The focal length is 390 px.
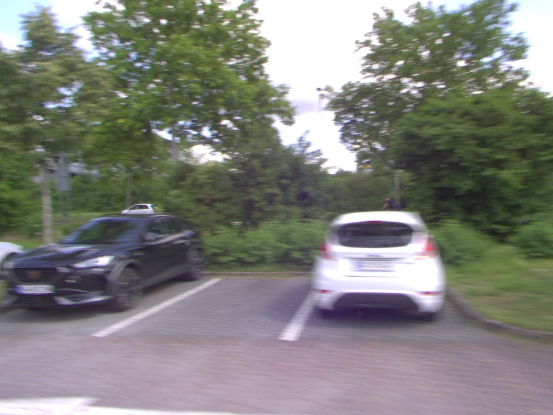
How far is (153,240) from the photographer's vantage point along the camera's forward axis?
24.0 ft

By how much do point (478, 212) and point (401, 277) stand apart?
963 cm

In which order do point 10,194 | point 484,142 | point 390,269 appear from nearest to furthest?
point 390,269 < point 484,142 < point 10,194

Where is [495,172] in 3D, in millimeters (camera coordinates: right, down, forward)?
(6520, -1000, 11205)

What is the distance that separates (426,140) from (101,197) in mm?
57969

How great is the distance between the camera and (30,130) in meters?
8.56

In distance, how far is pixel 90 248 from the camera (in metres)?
6.34

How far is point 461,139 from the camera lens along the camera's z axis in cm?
1144

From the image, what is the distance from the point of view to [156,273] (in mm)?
7355

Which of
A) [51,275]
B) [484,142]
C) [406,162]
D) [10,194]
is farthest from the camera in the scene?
[10,194]

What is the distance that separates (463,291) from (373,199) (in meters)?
7.63

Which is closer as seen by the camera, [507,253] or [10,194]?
[507,253]

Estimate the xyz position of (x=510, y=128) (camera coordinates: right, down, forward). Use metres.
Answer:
(7.29, -2.35, 11.71)

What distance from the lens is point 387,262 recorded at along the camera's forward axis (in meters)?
4.79

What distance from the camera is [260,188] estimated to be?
14741 mm

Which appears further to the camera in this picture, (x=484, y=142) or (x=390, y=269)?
(x=484, y=142)

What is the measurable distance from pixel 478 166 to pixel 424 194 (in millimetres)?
2038

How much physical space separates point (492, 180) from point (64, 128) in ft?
38.0

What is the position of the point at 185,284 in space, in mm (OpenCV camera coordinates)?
(-1979, 1614, 8708)

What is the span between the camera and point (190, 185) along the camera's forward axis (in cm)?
1572

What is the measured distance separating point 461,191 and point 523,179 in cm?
201

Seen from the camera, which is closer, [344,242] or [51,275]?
[344,242]

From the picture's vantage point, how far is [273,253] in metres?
9.96
